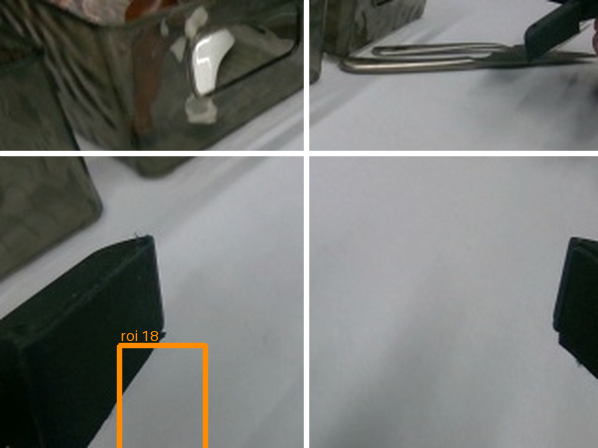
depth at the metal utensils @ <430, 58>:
0.31 m
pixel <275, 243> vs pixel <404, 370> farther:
pixel <275, 243>
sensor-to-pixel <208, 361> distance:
0.15 m
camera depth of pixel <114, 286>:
0.07 m
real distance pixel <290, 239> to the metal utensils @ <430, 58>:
0.22 m
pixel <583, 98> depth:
0.30 m
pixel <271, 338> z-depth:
0.15 m
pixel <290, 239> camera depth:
0.19 m
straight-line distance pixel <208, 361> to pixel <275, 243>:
0.06 m
